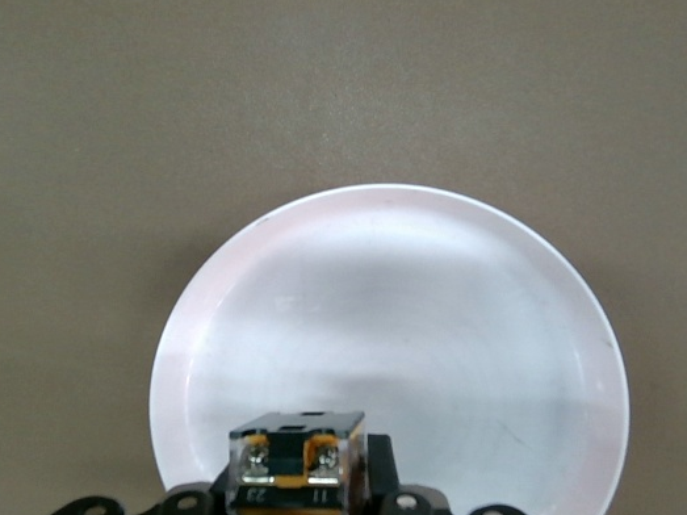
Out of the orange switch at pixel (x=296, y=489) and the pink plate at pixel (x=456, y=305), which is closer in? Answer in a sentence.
The orange switch is nearer.

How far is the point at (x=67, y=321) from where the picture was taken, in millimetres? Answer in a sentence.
It's 221mm away.

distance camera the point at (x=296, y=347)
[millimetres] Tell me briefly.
Depth: 207mm.

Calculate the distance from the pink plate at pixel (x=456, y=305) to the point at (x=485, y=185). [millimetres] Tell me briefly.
48mm

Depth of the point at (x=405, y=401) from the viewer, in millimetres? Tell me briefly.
Roughly 206mm from the viewpoint.

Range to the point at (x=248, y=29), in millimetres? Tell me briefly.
Approximately 203mm.

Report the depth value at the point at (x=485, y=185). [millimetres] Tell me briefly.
200mm from the camera.

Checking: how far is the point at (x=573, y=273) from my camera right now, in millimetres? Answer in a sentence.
The point at (x=573, y=273) sits about 181mm away.

